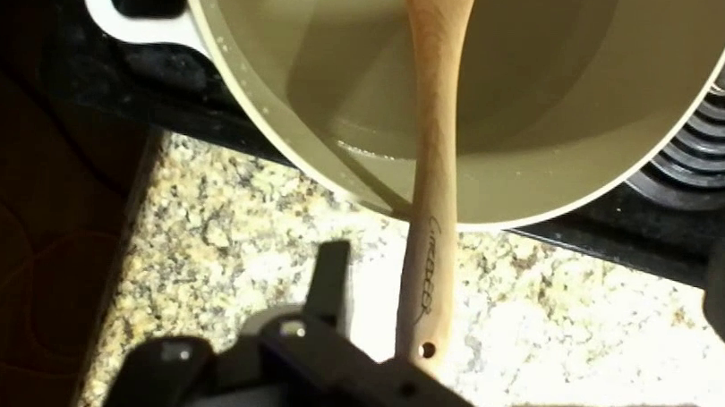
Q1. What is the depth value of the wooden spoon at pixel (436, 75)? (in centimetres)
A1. The depth is 23.7 centimetres.

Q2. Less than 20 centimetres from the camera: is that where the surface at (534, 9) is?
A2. no

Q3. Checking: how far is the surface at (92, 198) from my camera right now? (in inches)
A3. 47.0 inches from the camera.

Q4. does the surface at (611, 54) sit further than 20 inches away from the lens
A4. no

